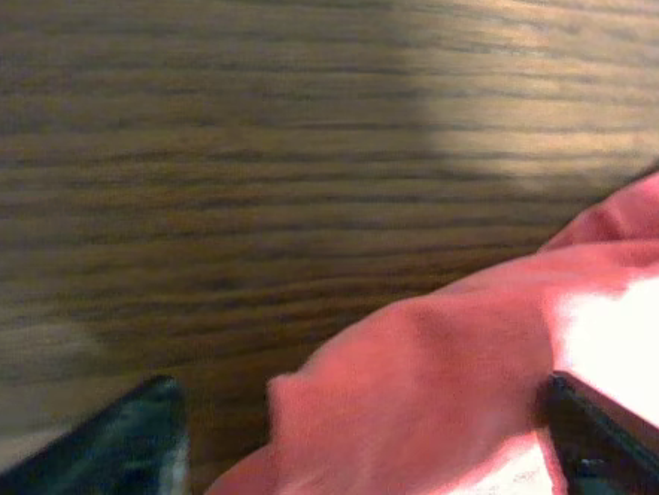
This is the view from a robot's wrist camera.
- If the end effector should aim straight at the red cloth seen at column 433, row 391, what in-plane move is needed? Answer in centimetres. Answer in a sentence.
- Shift it 1.4 cm to the right and 0.8 cm up.
